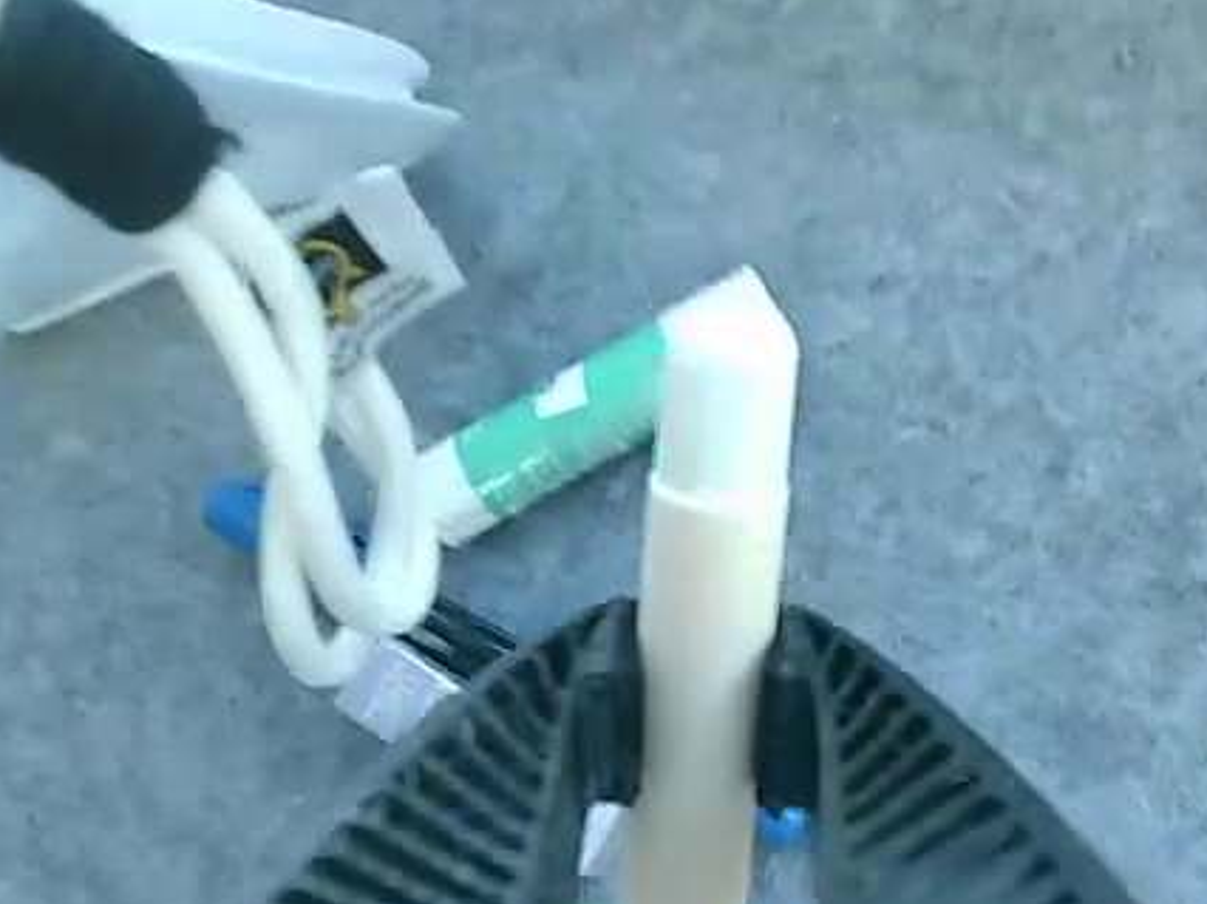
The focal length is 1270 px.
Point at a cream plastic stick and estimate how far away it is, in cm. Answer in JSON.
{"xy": [715, 542], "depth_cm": 12.0}
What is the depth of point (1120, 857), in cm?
22.3
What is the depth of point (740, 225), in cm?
27.4
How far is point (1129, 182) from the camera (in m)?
0.259
